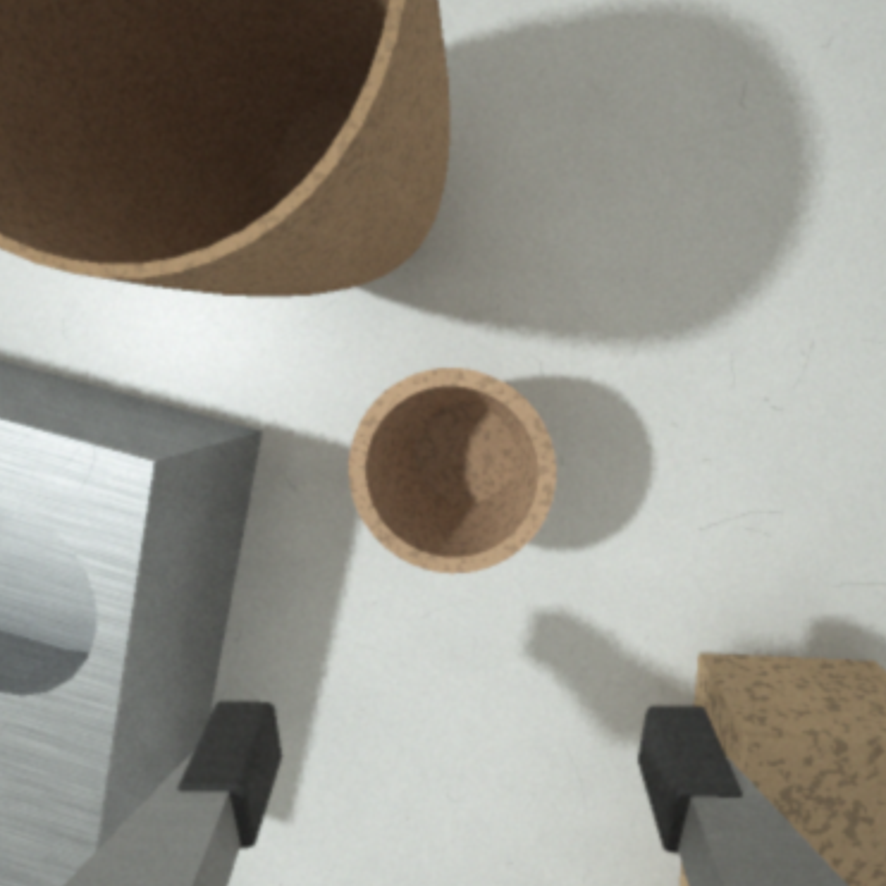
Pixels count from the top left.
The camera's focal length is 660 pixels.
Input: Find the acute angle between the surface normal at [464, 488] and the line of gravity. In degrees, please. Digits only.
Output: 1
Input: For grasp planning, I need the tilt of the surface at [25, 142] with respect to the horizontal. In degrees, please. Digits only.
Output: 88
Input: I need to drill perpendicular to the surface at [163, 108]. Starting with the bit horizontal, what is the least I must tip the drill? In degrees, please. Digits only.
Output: 8
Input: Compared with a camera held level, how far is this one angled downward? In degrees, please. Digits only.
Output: 80
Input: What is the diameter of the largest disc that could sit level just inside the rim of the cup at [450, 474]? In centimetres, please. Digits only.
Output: 3.8
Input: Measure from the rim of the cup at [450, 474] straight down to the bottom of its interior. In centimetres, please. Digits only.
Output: 3.1
